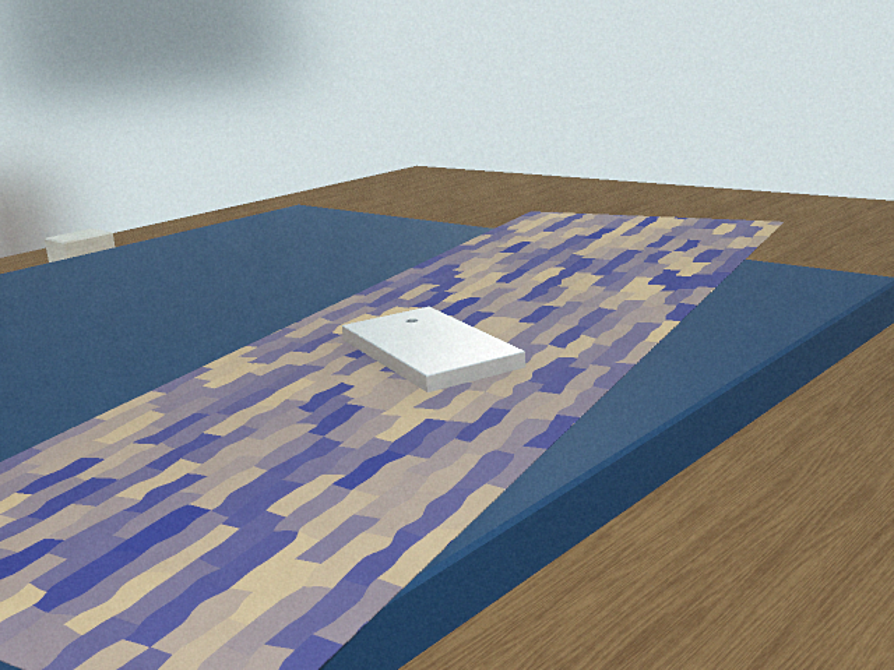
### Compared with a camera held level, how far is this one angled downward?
About 18°

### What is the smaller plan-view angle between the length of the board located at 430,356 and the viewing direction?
About 27°

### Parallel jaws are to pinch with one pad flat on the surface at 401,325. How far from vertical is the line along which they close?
About 1°

